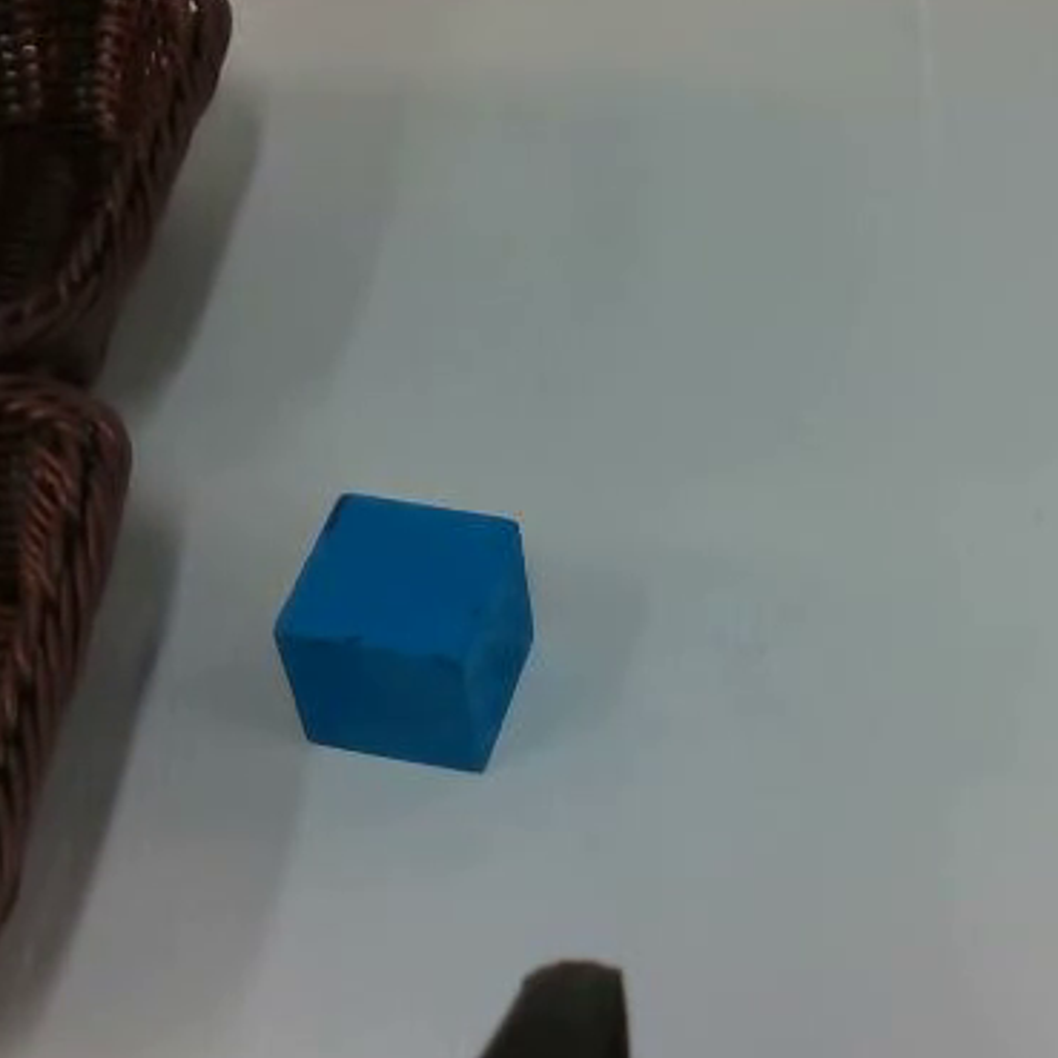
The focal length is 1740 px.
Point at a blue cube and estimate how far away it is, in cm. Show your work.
Location: (402, 632)
Opposite edges: (382, 754), (426, 506)
Span in the image = sqrt((426 - 382)^2 + (754 - 506)^2) = 252 px
True span: about 6.8 cm
Distance = focal length * true span / span in the image = 1740 * 6.8 / 252 = 47.0 cm
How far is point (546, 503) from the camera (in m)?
0.529
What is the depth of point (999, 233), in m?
0.609
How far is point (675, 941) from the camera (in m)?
0.434
